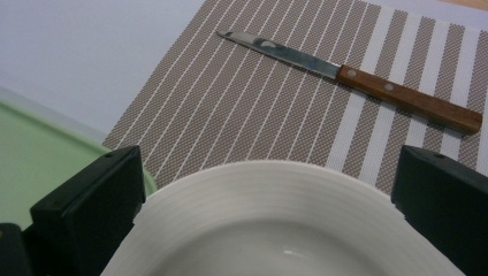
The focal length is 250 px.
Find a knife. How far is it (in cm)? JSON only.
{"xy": [358, 77], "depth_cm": 18.3}
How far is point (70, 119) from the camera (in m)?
0.19
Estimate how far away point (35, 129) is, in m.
0.19
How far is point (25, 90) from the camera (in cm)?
20.4
